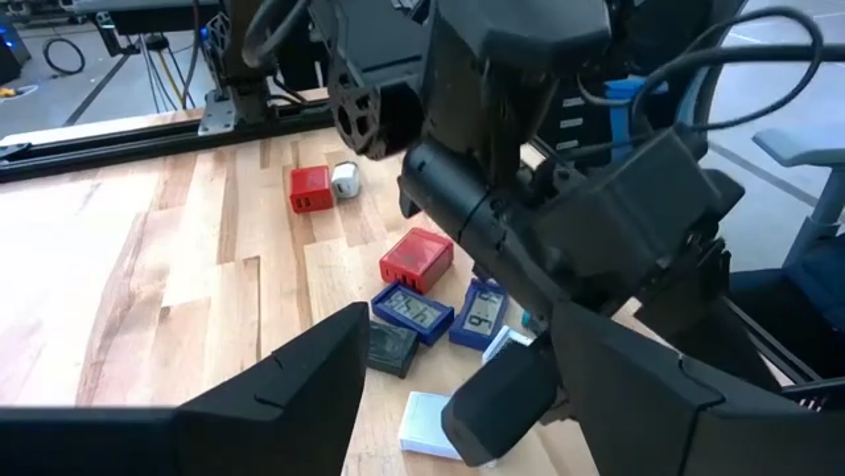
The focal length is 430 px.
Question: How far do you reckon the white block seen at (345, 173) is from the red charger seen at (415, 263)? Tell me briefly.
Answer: Around 7.0 inches, point to point.

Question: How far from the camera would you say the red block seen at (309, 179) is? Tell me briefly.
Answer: 19.4 inches or so.

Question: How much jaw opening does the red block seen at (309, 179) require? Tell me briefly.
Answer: 1.7 inches wide.

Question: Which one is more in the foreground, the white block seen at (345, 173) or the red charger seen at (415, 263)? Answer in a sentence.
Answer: The nearer one is the red charger.

